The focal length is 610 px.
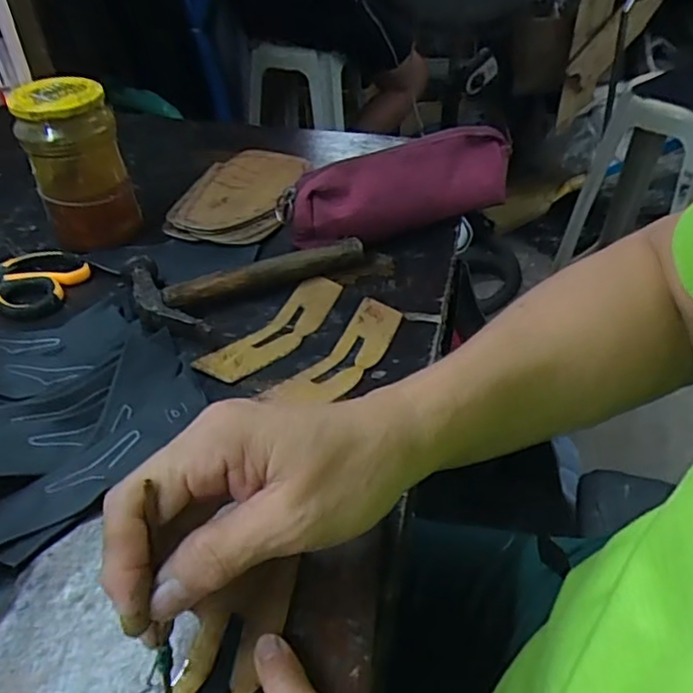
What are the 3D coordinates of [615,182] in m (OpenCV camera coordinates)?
(0.756, -0.460, 1.729)

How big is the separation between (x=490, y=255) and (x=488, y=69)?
565mm

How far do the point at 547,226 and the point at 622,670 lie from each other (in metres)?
1.790

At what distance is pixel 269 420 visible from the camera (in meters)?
0.227

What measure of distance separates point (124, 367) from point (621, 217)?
5.779 feet

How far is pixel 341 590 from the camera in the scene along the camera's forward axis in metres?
0.286

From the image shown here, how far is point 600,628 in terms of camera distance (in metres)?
0.226

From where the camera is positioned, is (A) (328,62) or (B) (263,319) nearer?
(B) (263,319)

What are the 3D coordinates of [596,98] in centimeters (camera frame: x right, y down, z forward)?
(72.1, -71.5, 177.4)

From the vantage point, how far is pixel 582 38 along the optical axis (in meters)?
1.677

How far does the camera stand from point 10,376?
0.374 metres

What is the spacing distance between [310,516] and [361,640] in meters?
0.091

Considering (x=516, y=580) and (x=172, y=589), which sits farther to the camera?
(x=516, y=580)

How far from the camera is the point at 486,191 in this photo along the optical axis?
577 mm

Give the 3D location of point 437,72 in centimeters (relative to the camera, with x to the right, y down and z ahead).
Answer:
(29.4, -88.9, 199.5)

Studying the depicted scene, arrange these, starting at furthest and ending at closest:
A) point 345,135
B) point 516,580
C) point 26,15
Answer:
point 26,15, point 345,135, point 516,580

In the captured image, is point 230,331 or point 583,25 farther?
point 583,25

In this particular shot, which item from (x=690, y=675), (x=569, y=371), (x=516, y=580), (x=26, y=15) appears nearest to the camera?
(x=690, y=675)

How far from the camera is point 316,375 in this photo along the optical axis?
426mm

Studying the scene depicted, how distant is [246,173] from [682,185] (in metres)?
1.030

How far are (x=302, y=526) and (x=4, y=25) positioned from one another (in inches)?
96.15

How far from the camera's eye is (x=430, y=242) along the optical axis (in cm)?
55.0

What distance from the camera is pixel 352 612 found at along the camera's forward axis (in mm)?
280
